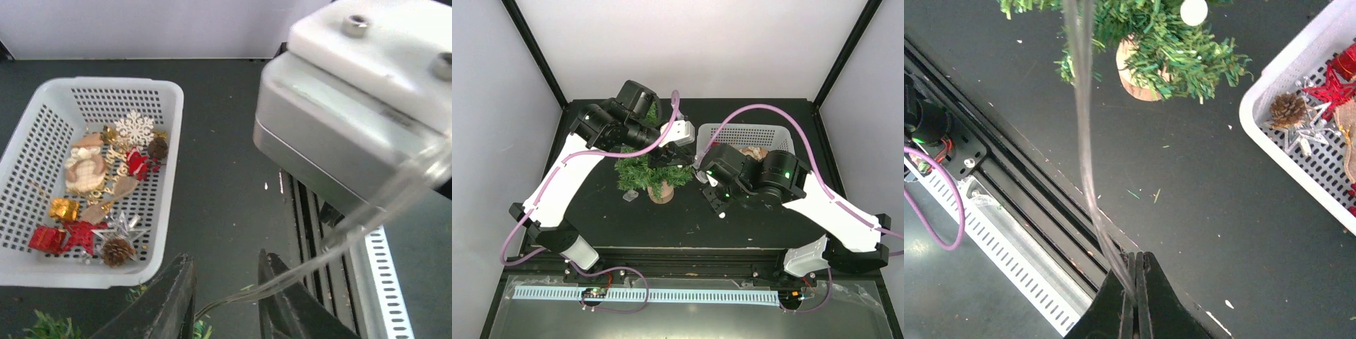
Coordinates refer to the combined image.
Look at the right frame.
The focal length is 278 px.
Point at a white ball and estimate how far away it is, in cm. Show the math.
Position in the image: (1194, 10)
Endpoints: (1180, 13), (1207, 13)
Apparent span = 1207 - 1180 = 27 px
True span ≈ 1.5 cm
Distance from the camera = focal length * true span / apparent span = 278 * 1.5 / 27 = 15.4 cm
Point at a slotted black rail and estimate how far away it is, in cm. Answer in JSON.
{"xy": [1010, 183], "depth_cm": 43.4}
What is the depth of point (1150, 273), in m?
0.074
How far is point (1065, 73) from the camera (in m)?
0.221
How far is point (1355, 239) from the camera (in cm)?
37.9
